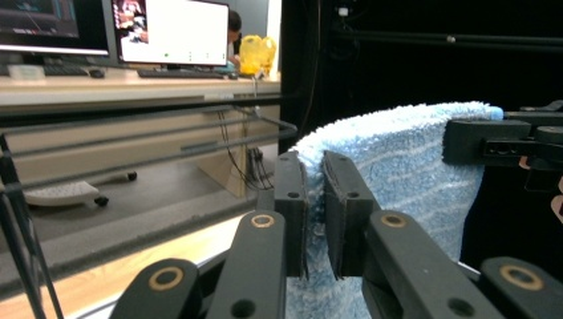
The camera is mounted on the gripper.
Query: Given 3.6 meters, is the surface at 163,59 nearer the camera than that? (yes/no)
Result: Yes.
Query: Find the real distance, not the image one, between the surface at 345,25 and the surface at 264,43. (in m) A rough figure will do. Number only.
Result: 0.7
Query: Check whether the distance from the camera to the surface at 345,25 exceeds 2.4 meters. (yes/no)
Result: No.
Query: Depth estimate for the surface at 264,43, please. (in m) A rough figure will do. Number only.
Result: 2.0
